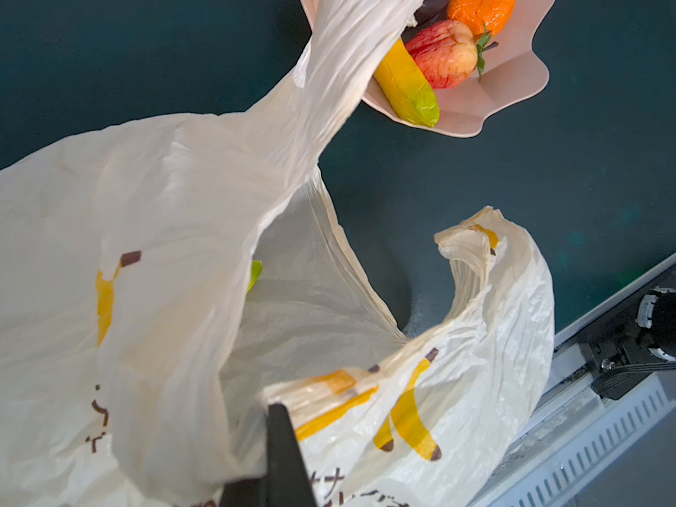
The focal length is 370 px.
Relative to the camera, the surface at (290, 424) sits at a depth of three inches.
From the look of it, the surface at (645, 447) is nineteen inches from the camera.
From the viewpoint of this photo, the surface at (534, 496) is sixteen inches away.
Looking through the camera, the surface at (599, 14) is about nineteen inches away.
The z-distance from the camera to the surface at (468, 134) is thirteen inches.
